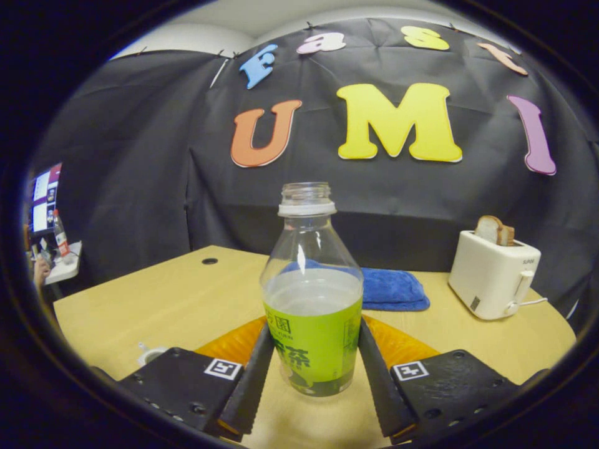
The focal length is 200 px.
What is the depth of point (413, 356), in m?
0.07
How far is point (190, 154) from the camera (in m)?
0.88
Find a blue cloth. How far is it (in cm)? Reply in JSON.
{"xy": [394, 294], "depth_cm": 37.8}
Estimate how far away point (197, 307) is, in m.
0.34
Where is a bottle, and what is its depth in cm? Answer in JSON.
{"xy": [311, 278], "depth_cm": 9.9}
